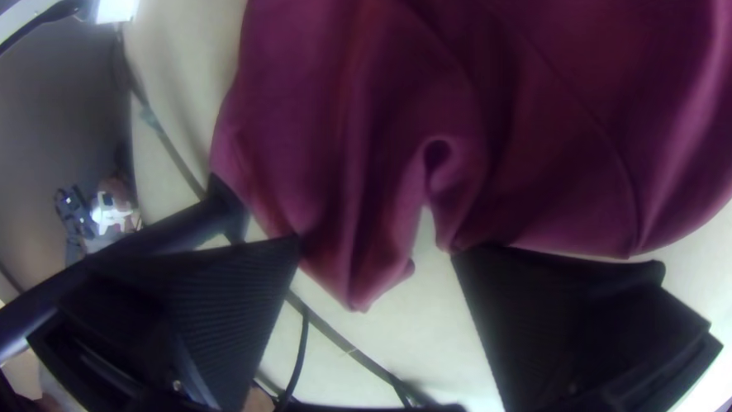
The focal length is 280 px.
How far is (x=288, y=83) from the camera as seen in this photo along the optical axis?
0.103 m

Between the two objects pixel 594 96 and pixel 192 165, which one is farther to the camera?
pixel 192 165

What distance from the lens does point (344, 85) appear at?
9.3 cm

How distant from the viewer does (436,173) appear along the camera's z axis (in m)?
0.088

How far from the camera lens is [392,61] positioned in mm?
83

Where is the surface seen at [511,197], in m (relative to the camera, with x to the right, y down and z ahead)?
(0.047, -0.002, 0.083)

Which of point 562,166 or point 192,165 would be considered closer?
point 562,166

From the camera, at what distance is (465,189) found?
8.7 centimetres

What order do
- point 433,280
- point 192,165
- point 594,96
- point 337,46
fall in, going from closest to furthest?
point 594,96 < point 337,46 < point 433,280 < point 192,165

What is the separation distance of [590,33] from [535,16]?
2.1cm

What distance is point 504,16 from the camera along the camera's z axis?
0.070 meters

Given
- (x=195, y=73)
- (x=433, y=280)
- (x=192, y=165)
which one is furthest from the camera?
(x=192, y=165)

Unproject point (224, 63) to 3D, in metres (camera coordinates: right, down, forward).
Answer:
(-0.090, -0.085, 0.144)

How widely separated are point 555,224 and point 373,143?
0.068 metres

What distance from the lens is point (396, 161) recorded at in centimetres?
9.2

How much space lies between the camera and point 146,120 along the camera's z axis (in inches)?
8.95

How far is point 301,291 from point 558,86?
18.9 centimetres

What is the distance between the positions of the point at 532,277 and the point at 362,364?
0.177 m

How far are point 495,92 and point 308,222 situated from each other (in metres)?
0.096

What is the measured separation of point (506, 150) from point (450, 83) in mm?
27

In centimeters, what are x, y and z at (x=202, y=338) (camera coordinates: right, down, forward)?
(-4.1, 3.5, 5.7)

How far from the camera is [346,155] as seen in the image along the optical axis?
102 mm
